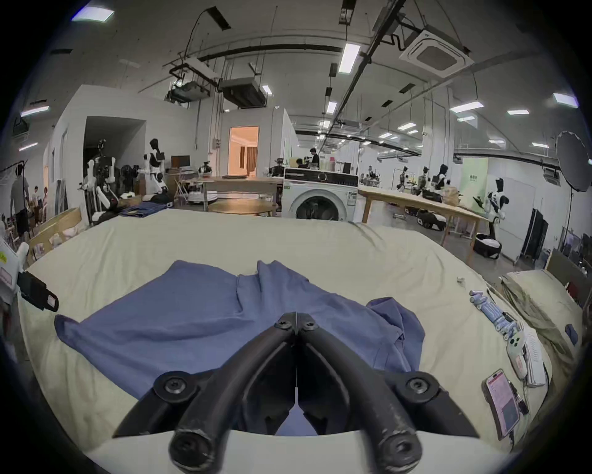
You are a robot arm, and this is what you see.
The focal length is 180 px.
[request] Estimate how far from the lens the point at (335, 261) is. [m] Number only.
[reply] 0.521
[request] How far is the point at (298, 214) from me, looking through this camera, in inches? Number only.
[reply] 55.8
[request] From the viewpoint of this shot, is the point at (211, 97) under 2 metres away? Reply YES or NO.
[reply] NO.
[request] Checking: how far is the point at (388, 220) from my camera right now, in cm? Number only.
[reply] 367.4
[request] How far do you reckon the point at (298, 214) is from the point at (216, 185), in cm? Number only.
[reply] 81.4
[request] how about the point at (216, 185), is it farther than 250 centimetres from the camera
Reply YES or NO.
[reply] NO.
